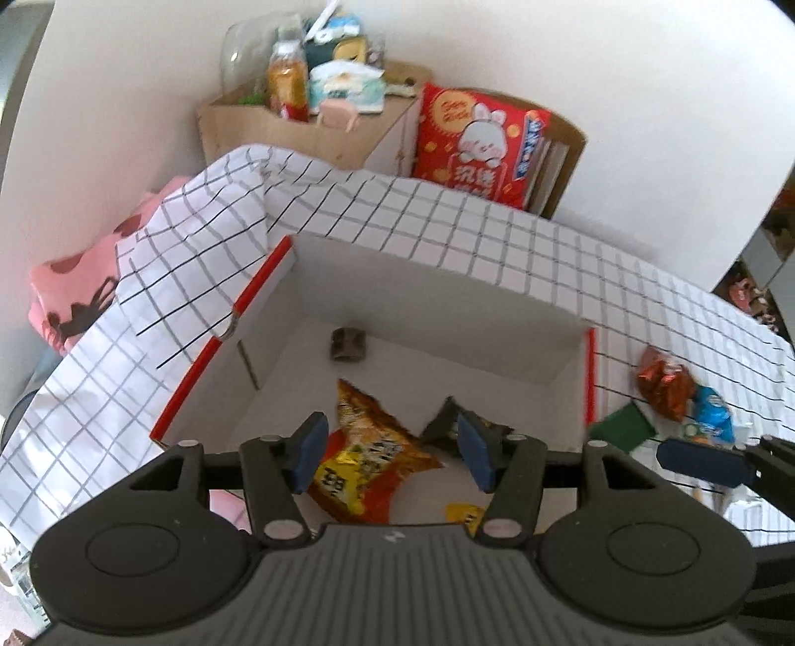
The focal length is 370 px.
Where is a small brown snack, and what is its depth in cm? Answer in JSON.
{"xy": [348, 344], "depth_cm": 35.0}
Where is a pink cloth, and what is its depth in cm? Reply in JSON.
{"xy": [75, 293], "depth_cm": 35.9}
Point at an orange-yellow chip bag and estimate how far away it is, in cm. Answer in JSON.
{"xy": [368, 462], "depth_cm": 24.3}
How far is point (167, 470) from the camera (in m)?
0.076
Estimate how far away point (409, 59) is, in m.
0.890
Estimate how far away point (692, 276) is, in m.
1.100
